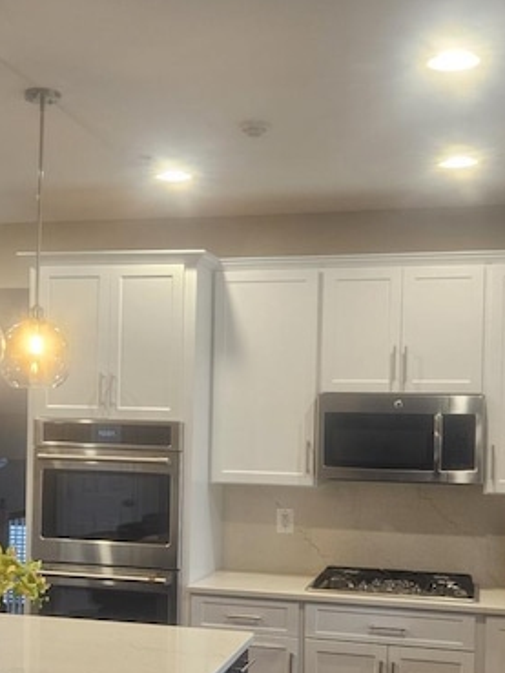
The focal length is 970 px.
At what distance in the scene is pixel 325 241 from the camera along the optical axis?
16.1 ft

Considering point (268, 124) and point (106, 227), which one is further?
point (106, 227)

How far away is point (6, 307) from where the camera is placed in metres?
5.48

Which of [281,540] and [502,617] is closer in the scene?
[502,617]

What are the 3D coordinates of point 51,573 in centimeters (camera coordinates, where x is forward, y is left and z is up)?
(438, 93, -110)

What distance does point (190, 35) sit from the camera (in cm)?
269

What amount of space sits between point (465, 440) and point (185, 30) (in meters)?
2.41

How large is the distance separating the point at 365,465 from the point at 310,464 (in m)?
0.26

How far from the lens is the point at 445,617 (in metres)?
4.09

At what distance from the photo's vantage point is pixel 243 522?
4.91m

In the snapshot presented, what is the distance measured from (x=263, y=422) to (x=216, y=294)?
0.66m

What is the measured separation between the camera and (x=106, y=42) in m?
2.74

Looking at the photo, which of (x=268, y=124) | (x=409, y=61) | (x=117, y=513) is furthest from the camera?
(x=117, y=513)

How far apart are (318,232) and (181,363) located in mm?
1031

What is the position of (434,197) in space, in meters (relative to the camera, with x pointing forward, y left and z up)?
(4.60, -0.82, 0.61)

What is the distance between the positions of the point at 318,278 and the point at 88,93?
174cm

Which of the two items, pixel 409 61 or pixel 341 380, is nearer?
pixel 409 61

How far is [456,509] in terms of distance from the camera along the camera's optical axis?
4672 millimetres

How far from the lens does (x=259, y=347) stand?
466 cm

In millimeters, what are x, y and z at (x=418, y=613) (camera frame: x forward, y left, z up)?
(4105, -701, -1179)

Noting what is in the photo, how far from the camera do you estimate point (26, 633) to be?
3173 mm

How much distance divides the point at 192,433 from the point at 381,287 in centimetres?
109

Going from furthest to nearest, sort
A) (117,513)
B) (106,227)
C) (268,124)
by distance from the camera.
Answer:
(106,227) > (117,513) > (268,124)
